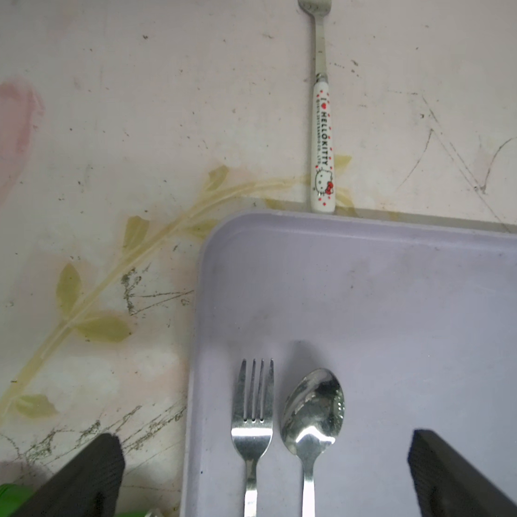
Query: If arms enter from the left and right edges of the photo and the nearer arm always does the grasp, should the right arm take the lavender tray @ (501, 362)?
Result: yes
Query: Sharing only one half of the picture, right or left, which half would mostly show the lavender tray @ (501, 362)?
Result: right
